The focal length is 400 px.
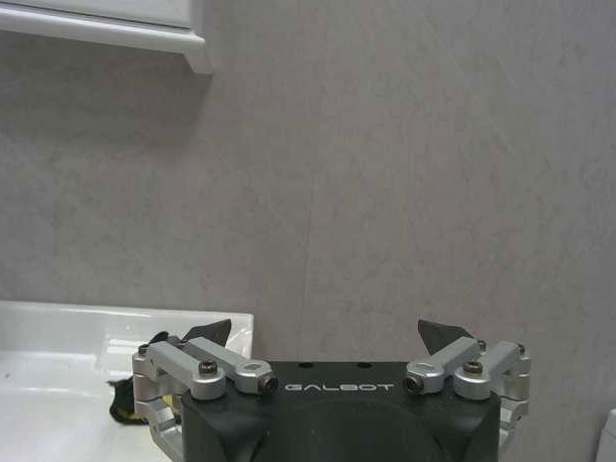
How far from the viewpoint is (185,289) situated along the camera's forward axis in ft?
2.027

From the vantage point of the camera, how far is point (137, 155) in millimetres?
584

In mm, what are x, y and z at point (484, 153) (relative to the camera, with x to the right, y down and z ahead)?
(292, -128, 654)

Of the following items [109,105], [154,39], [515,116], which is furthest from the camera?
[515,116]

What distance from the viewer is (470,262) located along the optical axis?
26.55 inches

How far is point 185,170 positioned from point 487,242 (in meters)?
0.511

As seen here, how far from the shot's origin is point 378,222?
2.117 feet

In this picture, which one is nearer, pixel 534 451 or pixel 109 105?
pixel 109 105

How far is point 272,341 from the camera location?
648 millimetres

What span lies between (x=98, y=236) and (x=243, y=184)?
0.764ft

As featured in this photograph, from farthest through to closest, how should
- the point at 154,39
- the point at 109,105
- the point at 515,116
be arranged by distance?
the point at 515,116
the point at 109,105
the point at 154,39

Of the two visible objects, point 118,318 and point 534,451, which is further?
point 534,451

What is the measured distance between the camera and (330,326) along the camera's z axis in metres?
0.658

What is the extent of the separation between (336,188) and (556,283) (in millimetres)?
438

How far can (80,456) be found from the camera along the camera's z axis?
0.437 meters

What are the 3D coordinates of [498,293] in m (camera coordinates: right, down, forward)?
(0.333, 0.109, 0.688)

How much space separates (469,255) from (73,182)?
2.097ft

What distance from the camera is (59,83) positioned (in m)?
0.557

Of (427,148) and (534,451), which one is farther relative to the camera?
(534,451)

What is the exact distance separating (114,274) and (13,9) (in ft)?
1.169

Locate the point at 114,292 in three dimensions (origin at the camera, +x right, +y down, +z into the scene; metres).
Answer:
(-0.300, 0.095, 0.604)

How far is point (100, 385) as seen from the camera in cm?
50.9

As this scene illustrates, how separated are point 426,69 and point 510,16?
0.533 ft
